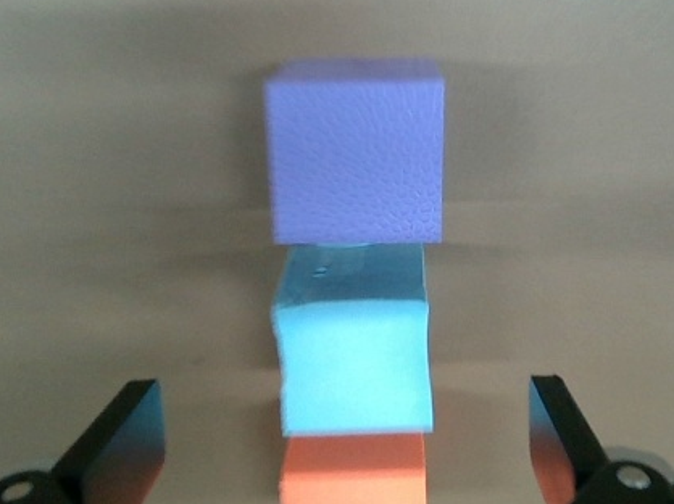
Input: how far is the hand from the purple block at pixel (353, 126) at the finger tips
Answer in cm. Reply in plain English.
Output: The purple block at pixel (353, 126) lies roughly 8.7 cm from the fingertips.
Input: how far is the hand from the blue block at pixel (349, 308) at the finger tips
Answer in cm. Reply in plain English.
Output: The blue block at pixel (349, 308) lies roughly 4.6 cm from the fingertips.
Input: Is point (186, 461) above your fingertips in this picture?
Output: No.
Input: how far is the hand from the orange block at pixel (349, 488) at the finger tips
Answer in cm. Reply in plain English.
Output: The orange block at pixel (349, 488) lies roughly 12.9 cm from the fingertips.
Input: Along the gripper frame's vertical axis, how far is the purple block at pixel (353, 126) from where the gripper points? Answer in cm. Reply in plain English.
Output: The up/down offset of the purple block at pixel (353, 126) from the tool axis, in gripper coordinates, is 6.6 cm up.
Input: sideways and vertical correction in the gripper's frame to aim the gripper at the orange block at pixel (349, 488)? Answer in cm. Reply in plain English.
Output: To line the gripper up with the orange block at pixel (349, 488) in its own frame, it should move 0.5 cm left and 9.1 cm down.
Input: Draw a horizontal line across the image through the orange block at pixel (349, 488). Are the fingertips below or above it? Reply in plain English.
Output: The fingertips appear above the orange block at pixel (349, 488) in the image.
